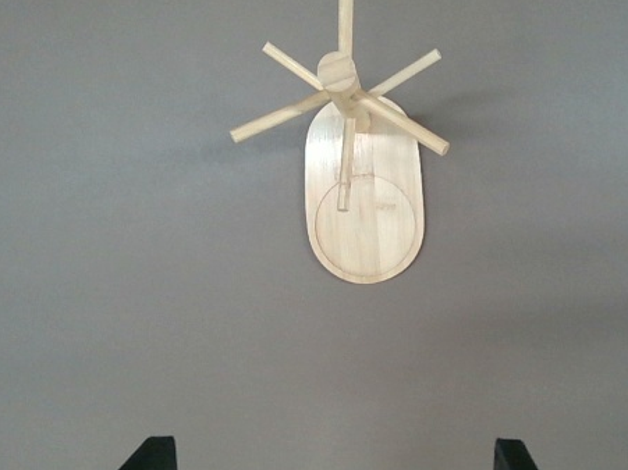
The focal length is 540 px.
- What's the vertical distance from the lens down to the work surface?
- 64.4 cm
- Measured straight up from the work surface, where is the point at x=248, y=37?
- 0.0 cm
